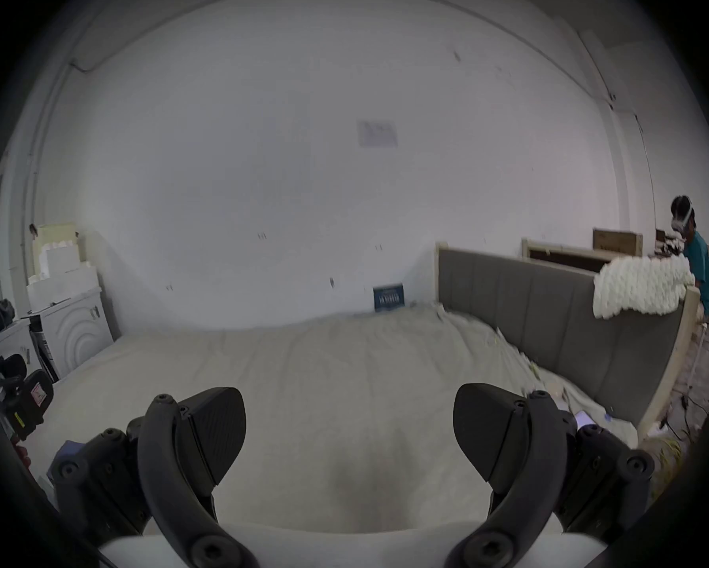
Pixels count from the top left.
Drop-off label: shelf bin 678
distance from camera to point [446, 297]? No need to be exact. Answer in a sentence.
=> Its depth is about 1.09 m.
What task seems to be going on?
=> Possibly making or tidying a bed
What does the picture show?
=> A fisheye view of two black robot grippers in front of a bed with a pale sheet and a grey padded headboard in a white-walled room.
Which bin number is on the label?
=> Bin 678
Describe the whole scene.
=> Two black gripper jaws reach over a large bed covered with a pale, slightly wrinkled sheet, against a plain white wall. A grey padded headboard with a fluffy white item draped over it stands on the right, and a person wearing a headset is at the far right edge. White machines with pale boxes stacked on top are on the left.
